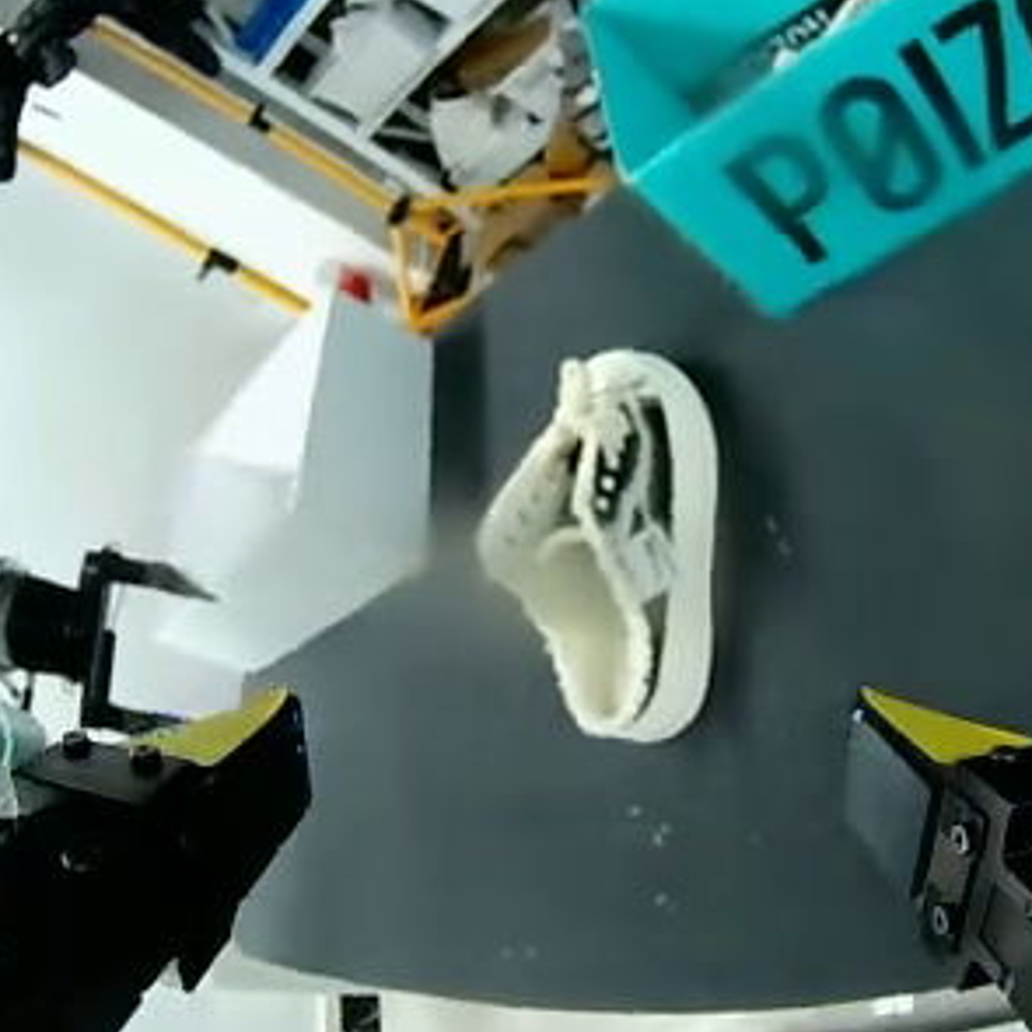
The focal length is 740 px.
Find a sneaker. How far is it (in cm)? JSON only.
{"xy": [610, 536], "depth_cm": 39.1}
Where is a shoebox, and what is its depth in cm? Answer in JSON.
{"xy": [946, 40], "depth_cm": 30.7}
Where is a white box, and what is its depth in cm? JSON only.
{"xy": [316, 463], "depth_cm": 61.3}
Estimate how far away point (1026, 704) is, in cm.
27.5
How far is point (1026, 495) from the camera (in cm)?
31.6
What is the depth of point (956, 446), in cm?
35.3
